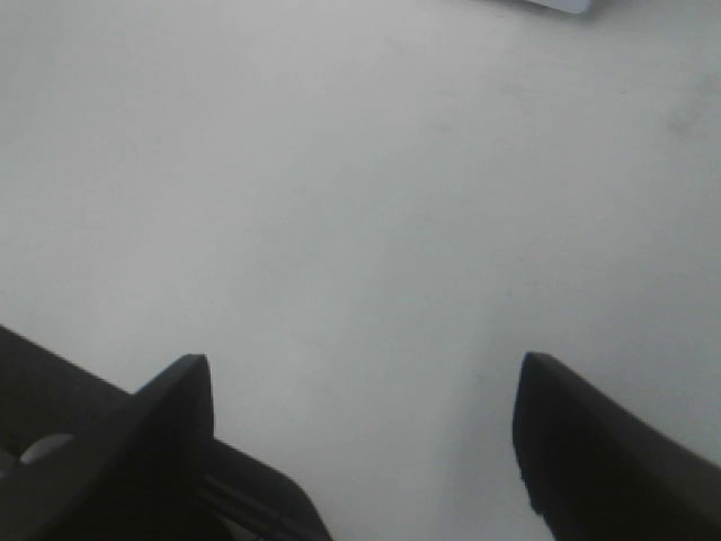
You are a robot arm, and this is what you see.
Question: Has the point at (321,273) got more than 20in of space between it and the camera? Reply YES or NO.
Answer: NO

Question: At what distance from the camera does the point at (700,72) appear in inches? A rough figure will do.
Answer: 14in

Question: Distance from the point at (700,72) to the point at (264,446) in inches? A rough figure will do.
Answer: 13in

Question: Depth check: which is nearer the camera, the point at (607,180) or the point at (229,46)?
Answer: The point at (607,180)

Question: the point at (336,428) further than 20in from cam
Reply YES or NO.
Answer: NO

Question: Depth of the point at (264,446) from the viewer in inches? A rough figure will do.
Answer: 13in

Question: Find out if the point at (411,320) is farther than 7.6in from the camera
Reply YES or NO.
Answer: YES

